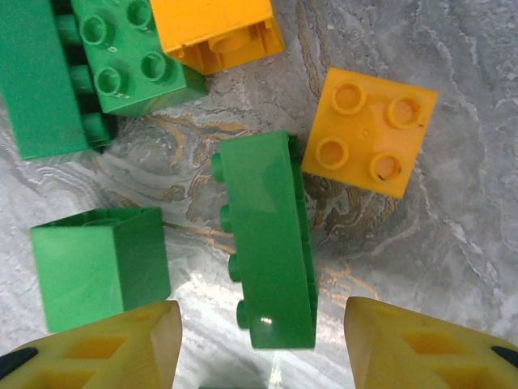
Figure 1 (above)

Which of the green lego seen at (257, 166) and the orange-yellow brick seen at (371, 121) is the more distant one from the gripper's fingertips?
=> The orange-yellow brick.
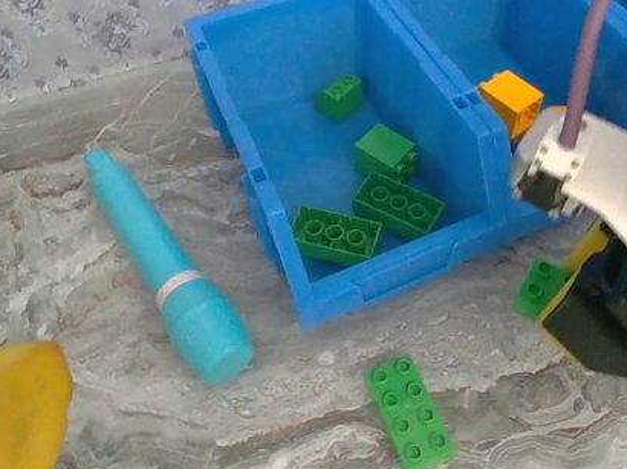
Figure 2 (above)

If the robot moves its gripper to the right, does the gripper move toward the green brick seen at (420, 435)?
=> Yes.
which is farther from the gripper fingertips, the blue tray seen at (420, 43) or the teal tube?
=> The blue tray.
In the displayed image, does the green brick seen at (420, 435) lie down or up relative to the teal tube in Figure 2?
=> Down.
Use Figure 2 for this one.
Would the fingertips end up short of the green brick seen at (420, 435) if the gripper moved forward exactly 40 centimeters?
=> No.
